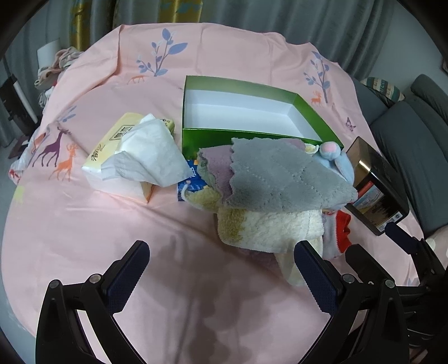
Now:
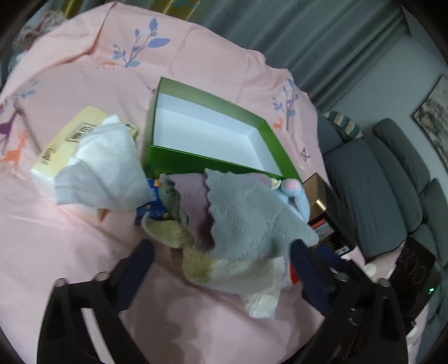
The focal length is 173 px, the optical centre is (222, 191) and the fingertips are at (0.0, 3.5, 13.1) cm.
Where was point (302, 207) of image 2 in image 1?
[344, 169]
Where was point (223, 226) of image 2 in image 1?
[242, 178]
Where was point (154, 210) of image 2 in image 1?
[194, 184]
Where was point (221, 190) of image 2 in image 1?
[244, 151]
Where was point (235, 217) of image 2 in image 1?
[255, 170]
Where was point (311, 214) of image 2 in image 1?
[356, 177]
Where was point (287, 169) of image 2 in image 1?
[327, 136]
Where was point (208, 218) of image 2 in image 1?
[230, 174]
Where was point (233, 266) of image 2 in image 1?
[263, 222]
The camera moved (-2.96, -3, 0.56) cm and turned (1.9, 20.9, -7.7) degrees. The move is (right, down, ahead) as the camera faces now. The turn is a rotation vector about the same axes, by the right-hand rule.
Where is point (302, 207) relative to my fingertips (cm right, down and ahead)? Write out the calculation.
In image 1: (344, 169)
Lens distortion: too large to triangulate
Estimated depth ≈ 24.2 cm
Right of the camera ≈ 12.2 cm
Down from the camera ≈ 2.4 cm
From the fingertips = (right, down, depth) - fingertips = (12.2, 2.4, 24.2) - (0.0, 3.5, 13.1) = (12.2, -1.1, 11.1) cm
Between the fingers? no
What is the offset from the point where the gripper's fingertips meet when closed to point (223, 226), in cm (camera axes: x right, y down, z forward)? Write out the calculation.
In image 1: (242, 178)
Lens distortion: small
Without the rotation = (242, 178) rotated by (-1.9, -20.9, 7.7) degrees = (179, 182)
Disparity in x = 179 - 223 = -44 px
Pixels from centre = 179 - 222 = -43 px
Depth = (focal length * move right - pixels from centre * move ahead) / disparity = (173 * (-2.96) - (-43) * 0.56) / (-44) = (-512.08 - (-24.08)) / (-44) = -488 / (-44) = 11.1 cm
Right of the camera = (x - centre x) * depth / focal length = (223 - 222) * 11.1 / 173 = 0.1 cm
Down from the camera = (y - centre y) * depth / focal length = (226 - 191) * 11.1 / 173 = 2.2 cm
From the fingertips = (right, down, depth) - fingertips = (0.1, 2.2, 11.1) - (0.0, 3.5, 13.1) = (0.1, -1.3, -2.0) cm
Between the fingers? maybe
